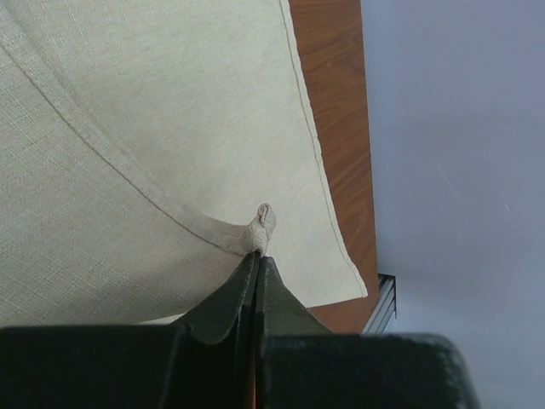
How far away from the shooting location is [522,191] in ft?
1.422

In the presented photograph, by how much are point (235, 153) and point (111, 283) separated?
12.0cm

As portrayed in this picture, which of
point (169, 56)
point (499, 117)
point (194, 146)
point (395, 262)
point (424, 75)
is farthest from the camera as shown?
point (395, 262)

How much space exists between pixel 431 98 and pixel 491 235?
21.8cm

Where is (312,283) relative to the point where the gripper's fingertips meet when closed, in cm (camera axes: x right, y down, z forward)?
(4.4, 5.6, 20.5)

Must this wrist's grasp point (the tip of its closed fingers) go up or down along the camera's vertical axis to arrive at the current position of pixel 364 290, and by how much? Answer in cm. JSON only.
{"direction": "down", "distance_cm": 8.7}

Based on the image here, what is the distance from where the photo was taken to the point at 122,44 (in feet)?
0.557

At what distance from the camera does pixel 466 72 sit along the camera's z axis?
41.4 centimetres

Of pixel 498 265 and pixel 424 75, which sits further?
pixel 498 265

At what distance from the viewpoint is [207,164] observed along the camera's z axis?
22.4cm

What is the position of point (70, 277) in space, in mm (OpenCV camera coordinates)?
(-102, 34, 160)

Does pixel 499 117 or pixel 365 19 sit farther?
pixel 365 19

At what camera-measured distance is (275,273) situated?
0.389 ft

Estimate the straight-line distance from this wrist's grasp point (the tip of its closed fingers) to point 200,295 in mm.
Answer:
85

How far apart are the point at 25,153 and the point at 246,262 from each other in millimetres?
106

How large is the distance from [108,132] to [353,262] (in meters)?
0.366

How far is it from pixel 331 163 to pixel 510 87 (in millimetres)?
239

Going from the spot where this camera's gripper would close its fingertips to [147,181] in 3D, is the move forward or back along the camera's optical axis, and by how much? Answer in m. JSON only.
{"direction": "forward", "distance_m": 0.040}

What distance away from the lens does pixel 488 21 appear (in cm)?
38.1

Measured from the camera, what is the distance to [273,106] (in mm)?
278

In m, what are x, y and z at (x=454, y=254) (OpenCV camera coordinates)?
(0.281, 0.075, 0.526)

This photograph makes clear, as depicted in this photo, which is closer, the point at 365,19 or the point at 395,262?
the point at 365,19

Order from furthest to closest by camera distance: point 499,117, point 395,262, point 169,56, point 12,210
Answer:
point 395,262 > point 499,117 > point 169,56 > point 12,210

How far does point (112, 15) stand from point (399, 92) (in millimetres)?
403

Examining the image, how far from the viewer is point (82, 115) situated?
15.6 cm

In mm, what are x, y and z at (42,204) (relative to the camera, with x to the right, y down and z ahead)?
(-106, -1, 147)

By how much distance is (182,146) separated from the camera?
0.206 m
